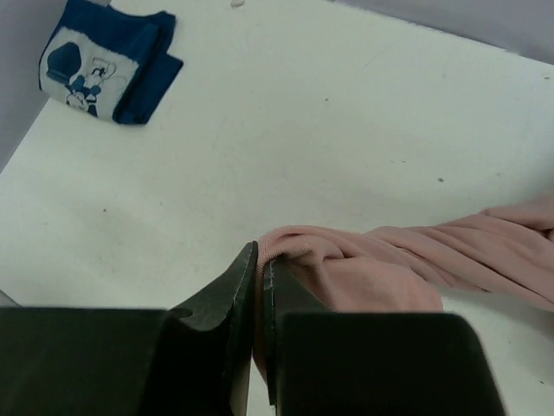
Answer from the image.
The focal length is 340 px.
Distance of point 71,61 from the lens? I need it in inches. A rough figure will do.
Roughly 24 in
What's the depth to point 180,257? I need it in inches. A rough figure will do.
Roughly 21 in
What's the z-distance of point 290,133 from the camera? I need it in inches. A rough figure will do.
Roughly 21 in
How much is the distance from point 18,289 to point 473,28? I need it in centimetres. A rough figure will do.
Roughly 84 cm
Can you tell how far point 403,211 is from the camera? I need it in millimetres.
Roughly 468 mm
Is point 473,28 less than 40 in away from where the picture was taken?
Yes
